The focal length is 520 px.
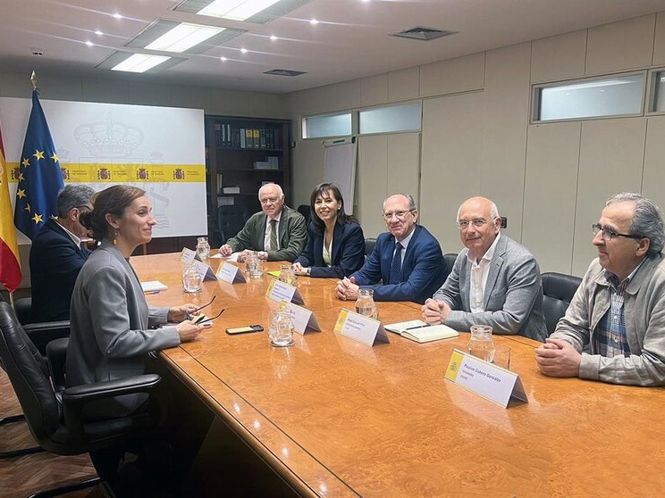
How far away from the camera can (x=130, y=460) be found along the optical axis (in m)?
2.47

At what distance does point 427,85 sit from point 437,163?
32.8 inches

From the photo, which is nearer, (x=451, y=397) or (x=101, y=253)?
(x=451, y=397)

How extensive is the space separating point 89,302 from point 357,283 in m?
1.60

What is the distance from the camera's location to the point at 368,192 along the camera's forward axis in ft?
21.0

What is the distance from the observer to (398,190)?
19.7 feet

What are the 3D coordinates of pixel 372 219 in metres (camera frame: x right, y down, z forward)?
(0.49, -0.37, 6.37)

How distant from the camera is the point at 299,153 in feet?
24.8

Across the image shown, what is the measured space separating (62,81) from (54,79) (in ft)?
0.25

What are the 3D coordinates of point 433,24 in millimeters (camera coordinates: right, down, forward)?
(771, -1722, 3979)

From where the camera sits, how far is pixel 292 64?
553 centimetres

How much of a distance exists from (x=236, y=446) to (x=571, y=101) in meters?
3.81

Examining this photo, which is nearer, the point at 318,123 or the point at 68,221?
the point at 68,221

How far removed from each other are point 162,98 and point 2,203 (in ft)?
8.18

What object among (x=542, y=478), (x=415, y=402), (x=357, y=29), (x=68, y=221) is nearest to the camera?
(x=542, y=478)

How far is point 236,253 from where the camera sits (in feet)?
13.2

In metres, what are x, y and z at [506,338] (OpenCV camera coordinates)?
(0.66, 0.34, 1.97)

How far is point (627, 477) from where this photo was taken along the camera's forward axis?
1018 millimetres

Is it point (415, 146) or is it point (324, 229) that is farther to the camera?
point (415, 146)

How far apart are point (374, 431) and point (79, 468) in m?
1.98

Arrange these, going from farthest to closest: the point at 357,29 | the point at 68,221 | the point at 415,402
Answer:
1. the point at 357,29
2. the point at 68,221
3. the point at 415,402

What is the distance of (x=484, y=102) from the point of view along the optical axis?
492cm

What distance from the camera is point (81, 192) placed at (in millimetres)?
2886
